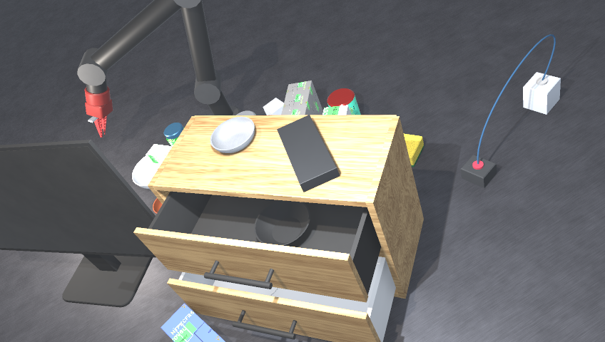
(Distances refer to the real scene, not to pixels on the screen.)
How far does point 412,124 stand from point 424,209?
0.29 m

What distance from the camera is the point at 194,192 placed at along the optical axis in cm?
97.1

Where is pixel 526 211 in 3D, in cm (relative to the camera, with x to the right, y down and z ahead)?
(46.8, 8.6, 107.2)

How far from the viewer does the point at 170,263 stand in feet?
3.35

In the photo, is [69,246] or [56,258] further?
[56,258]

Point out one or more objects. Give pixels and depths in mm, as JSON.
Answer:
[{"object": "bowl", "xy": [232, 135], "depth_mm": 1031}, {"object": "monitor", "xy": [75, 216], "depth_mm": 1102}, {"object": "box", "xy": [307, 153], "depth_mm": 899}]

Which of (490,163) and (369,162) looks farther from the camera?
(490,163)

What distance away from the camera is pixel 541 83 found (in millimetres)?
1199

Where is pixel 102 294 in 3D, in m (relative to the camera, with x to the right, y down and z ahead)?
(-0.495, 0.306, 1.271)

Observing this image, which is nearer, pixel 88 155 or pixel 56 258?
pixel 88 155

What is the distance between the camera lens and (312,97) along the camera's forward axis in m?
1.25

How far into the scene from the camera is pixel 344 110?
4.005 ft

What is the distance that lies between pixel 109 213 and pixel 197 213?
17.8 cm

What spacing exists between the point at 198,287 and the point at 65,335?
45.3 cm

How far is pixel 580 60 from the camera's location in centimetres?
131.5

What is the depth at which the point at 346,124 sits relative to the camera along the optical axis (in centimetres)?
95.3

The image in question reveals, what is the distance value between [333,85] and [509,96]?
50.5cm

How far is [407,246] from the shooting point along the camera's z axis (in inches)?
40.22
